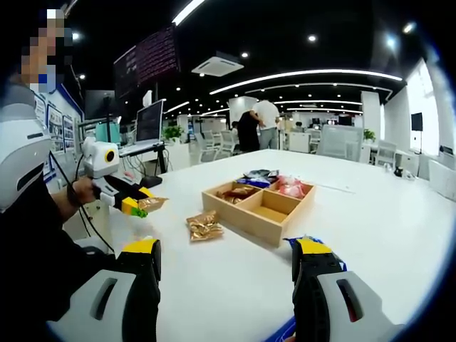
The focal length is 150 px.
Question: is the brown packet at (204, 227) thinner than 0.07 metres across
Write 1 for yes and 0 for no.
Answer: 1

